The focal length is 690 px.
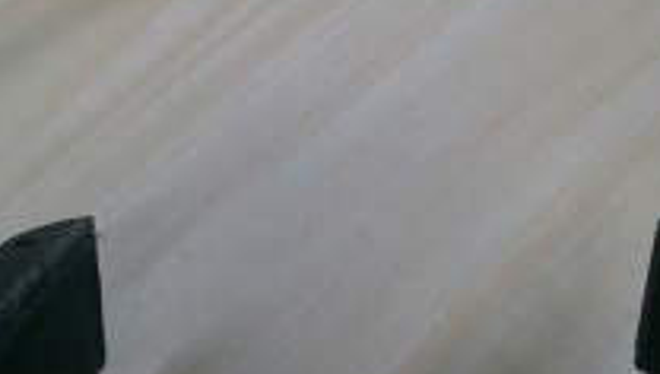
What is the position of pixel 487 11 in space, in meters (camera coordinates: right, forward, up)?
(0.035, 0.158, 0.040)

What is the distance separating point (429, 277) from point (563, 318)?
2.5cm

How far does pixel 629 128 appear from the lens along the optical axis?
0.145m

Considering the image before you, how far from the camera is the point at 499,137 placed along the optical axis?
0.143 meters

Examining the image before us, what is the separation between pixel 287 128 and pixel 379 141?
0.019m

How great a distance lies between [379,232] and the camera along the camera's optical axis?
132 millimetres

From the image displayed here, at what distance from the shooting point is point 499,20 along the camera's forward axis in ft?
0.515

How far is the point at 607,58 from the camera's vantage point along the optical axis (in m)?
0.153

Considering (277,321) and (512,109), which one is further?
(512,109)

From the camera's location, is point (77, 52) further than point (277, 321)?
Yes

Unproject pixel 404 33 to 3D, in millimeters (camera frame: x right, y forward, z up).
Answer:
(16, 155, 34)

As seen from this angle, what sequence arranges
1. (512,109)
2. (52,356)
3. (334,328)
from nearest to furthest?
(52,356), (334,328), (512,109)

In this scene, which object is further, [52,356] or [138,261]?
[138,261]

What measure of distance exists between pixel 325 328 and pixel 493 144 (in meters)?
0.052

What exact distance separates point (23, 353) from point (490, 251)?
0.087m

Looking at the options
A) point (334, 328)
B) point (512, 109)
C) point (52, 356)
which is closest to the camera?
point (52, 356)

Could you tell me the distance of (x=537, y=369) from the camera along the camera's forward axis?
0.121m

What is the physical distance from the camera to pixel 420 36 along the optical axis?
15.4 cm

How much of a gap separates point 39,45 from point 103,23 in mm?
15

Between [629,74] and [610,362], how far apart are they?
0.064 m

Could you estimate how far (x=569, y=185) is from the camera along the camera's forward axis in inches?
5.44

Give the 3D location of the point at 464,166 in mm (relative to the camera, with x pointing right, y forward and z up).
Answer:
(27, 140, 4)

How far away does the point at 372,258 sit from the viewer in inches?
5.11
